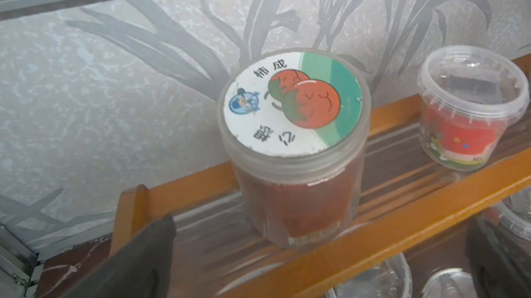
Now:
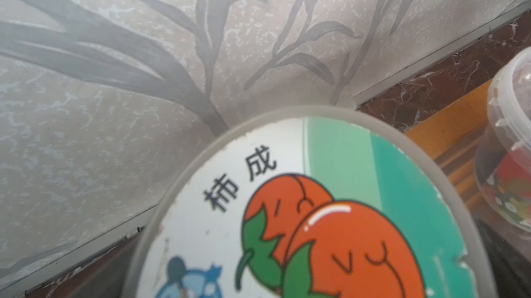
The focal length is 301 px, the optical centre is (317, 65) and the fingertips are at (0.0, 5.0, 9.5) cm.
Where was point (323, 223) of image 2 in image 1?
[303, 84]
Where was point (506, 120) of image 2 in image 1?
[422, 81]
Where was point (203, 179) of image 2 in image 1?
[253, 67]
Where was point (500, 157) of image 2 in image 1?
[424, 109]
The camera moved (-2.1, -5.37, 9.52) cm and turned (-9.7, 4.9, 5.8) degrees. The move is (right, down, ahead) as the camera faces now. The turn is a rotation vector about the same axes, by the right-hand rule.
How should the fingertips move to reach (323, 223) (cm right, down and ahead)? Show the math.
Match in image 1: (303, 84)
Lens distortion: small
With the camera's turn undone = (303, 84) rotated by (9.7, -4.9, -5.8) degrees = (276, 36)
Parallax in y = 36 - 223 = -187 px
Pixels from centre = 36 - 65 = -29 px
Depth = (focal length * move down - pixels from centre * move ahead) / parallax = (301 * (-5.37) - (-29) * 9.52) / (-187) = (-1616.37 - (-276.08)) / (-187) = -1340.29 / (-187) = 7.2 cm
Right of the camera ≈ 0.1 cm
Down from the camera ≈ 3.5 cm
Offset = (right, down, depth) - fingertips = (0.1, 3.5, 7.2) - (0.0, 5.0, 9.5) = (0.1, -1.5, -2.3) cm
Would closing now pinch that exact spot? no
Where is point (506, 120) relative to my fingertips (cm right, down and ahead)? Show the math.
Match in image 1: (422, 81)
Lens distortion: small
With the camera's turn undone = (422, 81) rotated by (9.7, -4.9, -5.8) degrees = (393, 21)
Parallax in x = 393 - 506 = -113 px
Pixels from centre = 393 - 317 = 76 px
Depth = (focal length * move right - pixels from centre * move ahead) / parallax = (301 * (-2.1) - 76 * 9.52) / (-113) = (-632.1 - 723.52) / (-113) = -1355.62 / (-113) = 12.0 cm
Right of the camera = (x - centre x) * depth / focal length = (506 - 317) * 12.0 / 301 = 7.5 cm
Down from the camera = (y - centre y) * depth / focal length = (120 - 65) * 12.0 / 301 = 2.2 cm
Offset = (right, down, depth) - fingertips = (7.5, 2.2, 12.0) - (0.0, 5.0, 9.5) = (7.5, -2.8, 2.5) cm
Would closing now pinch that exact spot? no
